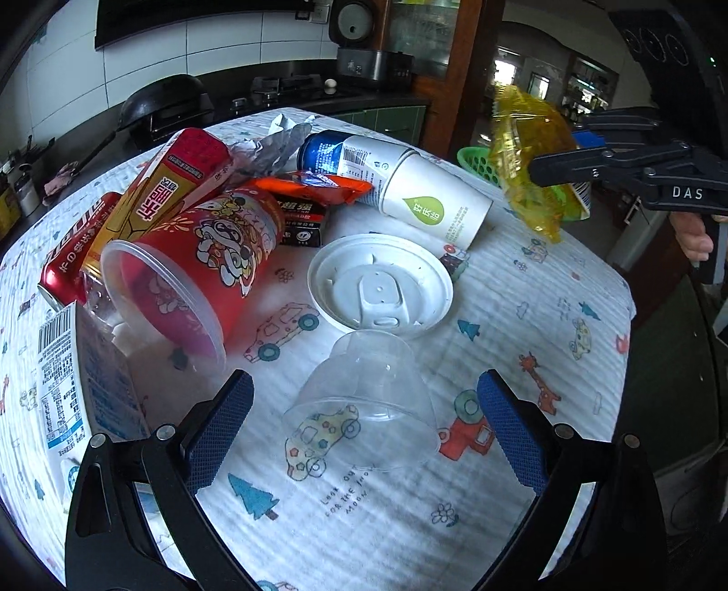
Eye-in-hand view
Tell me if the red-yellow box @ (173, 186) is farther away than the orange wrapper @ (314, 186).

Nope.

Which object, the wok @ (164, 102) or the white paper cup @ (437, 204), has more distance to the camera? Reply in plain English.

The wok.

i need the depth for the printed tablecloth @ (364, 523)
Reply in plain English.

Somewhere near 10.3 cm.

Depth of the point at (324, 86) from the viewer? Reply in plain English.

The camera is 87.5 cm from the point at (324, 86).

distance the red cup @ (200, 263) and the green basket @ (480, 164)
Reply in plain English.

61.6 cm or so.

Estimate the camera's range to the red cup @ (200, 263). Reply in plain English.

It's roughly 11.1 cm from the lens.

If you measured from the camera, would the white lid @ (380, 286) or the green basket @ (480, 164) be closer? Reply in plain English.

It's the white lid.

